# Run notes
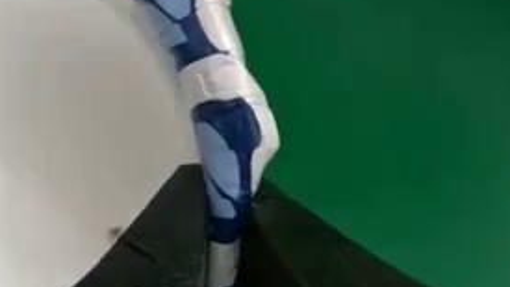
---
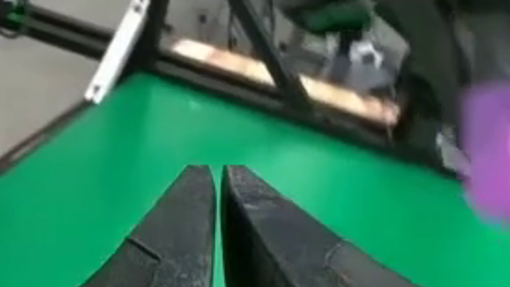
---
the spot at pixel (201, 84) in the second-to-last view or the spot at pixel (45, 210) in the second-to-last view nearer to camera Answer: the spot at pixel (201, 84) in the second-to-last view
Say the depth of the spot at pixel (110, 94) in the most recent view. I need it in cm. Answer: about 78.2 cm
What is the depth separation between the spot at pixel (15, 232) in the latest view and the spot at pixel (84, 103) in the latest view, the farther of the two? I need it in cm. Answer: about 25.1 cm
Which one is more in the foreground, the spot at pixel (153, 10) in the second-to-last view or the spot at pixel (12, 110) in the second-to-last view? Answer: the spot at pixel (153, 10) in the second-to-last view
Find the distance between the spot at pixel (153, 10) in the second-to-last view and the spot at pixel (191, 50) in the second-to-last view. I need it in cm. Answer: about 1.0 cm
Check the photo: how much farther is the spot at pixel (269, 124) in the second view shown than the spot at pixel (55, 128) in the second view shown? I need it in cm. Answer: about 15.6 cm
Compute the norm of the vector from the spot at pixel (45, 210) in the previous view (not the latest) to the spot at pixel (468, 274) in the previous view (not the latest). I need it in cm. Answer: about 11.1 cm
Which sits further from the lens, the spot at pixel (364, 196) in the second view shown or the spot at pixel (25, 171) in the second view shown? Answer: the spot at pixel (364, 196) in the second view shown
